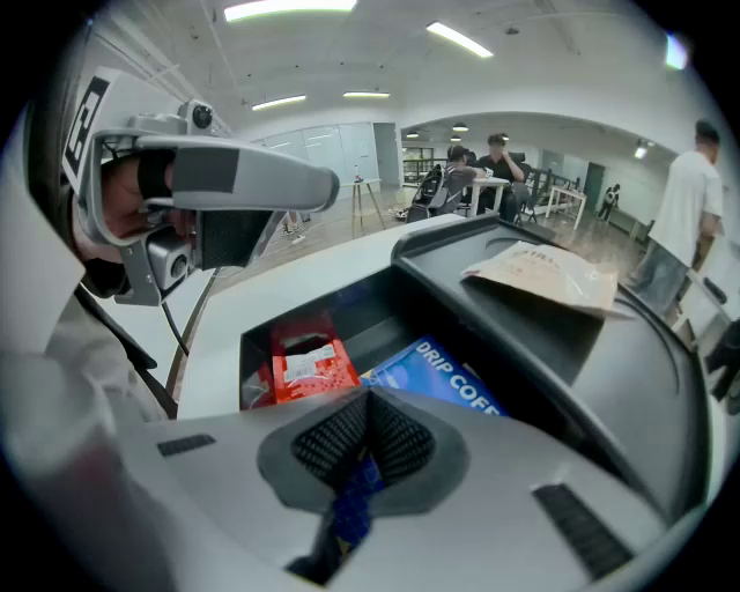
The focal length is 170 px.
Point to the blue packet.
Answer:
(449, 376)

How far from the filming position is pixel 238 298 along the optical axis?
0.247 meters

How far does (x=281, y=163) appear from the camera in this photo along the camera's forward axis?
56 mm

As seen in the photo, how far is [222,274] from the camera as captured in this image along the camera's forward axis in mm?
2194

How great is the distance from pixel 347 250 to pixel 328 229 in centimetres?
284.3

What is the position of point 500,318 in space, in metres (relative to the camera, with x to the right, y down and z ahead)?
(0.060, 0.009, 0.071)

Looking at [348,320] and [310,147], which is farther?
[310,147]

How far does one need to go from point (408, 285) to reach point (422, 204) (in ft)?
5.909

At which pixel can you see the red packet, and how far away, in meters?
(305, 369), 0.116 meters

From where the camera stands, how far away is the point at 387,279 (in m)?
0.129

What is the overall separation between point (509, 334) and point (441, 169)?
1810 millimetres

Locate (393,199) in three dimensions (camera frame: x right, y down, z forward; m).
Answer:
(0.537, -2.425, 3.859)

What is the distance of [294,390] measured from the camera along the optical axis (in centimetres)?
10.5

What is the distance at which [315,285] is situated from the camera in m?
0.251

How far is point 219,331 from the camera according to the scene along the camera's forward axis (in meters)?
0.199

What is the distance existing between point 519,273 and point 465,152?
77.98 inches

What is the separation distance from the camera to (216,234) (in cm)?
8.0

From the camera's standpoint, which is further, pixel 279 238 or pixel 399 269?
pixel 279 238
